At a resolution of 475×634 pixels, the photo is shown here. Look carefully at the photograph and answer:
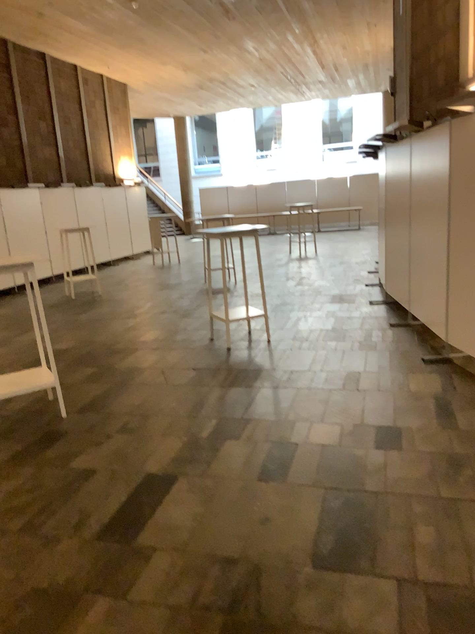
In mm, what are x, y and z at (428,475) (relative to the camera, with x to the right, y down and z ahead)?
(1017, 877, 2791)

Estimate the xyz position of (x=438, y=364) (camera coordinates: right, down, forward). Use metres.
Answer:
(1.70, 0.46, 4.45)

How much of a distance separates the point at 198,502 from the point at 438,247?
309 cm

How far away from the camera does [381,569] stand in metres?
2.12

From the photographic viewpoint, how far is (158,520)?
101 inches

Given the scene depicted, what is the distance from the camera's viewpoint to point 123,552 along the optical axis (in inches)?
92.6

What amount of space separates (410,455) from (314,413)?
82 centimetres

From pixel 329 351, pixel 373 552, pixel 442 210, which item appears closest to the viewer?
pixel 373 552

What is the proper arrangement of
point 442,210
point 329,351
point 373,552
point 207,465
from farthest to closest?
point 329,351 > point 442,210 > point 207,465 > point 373,552

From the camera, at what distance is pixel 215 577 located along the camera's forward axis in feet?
7.03

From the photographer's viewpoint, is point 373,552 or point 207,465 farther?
point 207,465

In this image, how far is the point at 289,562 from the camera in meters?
2.20

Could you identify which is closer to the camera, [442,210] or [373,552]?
[373,552]

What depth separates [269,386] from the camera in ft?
14.0

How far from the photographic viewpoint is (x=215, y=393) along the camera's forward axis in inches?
165

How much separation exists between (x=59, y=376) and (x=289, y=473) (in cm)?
267

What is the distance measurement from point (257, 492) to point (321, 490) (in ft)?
1.09

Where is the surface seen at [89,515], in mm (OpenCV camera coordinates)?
(-746, 1038, 2664)

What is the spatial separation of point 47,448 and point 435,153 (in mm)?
3836

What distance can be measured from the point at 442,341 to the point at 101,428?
296 centimetres

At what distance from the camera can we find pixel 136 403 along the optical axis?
13.5ft

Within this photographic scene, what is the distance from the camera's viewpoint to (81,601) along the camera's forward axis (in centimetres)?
207
